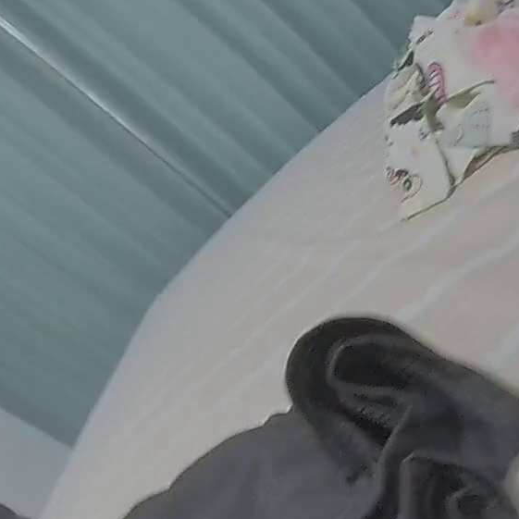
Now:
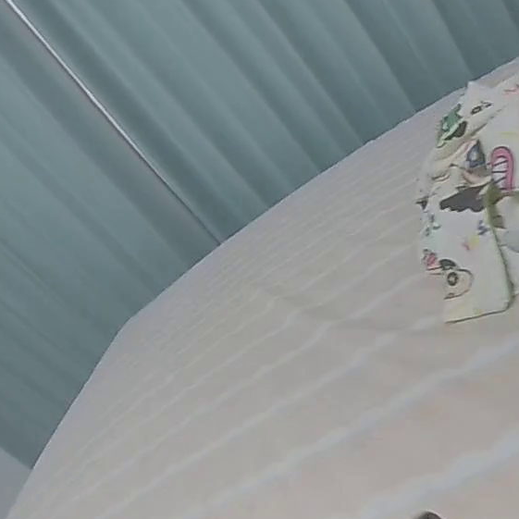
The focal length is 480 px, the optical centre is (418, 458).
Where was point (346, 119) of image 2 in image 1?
[341, 80]
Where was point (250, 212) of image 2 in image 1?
[255, 180]
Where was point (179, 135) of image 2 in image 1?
[181, 118]
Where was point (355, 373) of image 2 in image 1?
[330, 276]
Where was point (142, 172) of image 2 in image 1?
[150, 158]
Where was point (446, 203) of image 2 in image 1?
[395, 120]
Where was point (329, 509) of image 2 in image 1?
hidden
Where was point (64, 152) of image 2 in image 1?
[74, 150]
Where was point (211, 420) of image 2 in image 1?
[219, 347]
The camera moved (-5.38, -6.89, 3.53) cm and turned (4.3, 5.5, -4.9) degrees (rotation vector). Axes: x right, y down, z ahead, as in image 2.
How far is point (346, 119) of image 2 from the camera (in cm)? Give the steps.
In image 1: (341, 80)
Lens distortion: too large to triangulate
Estimated depth ≈ 131.1 cm
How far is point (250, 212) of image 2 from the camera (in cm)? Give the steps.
In image 1: (255, 180)
Lens distortion: too large to triangulate
Estimated depth ≈ 147.5 cm
